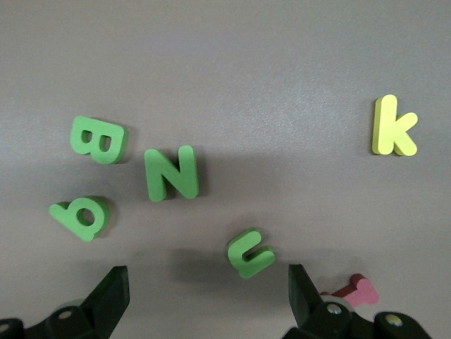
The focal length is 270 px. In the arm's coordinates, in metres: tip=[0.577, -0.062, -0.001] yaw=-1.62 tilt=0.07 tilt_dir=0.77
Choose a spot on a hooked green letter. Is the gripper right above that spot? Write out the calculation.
Hooked green letter: at (237, 255)
Where the gripper would land: (210, 264)
Gap right in the image ~ 0.018 m
Gap up in the image ~ 0.009 m
Image right, in the arm's axes = (cos(yaw), sin(yaw)) = (cos(-1.62), sin(-1.62)) = (-0.049, -0.999)
Image up, in the arm's axes = (-sin(yaw), cos(yaw)) = (0.999, -0.049)
Move = gap right * image right + gap up * image up = 0.018 * (-0.049, -0.999) + 0.009 * (0.999, -0.049) = (0.008, -0.018) m
New position = tip + move = (0.577, -0.062) + (0.008, -0.018) = (0.585, -0.080) m
Distance to move = sqrt(0.008**2 + (-0.018)**2) = 0.01970 m
Lined up (within 0.02 m)? 0.01970 < 0.02, so yes
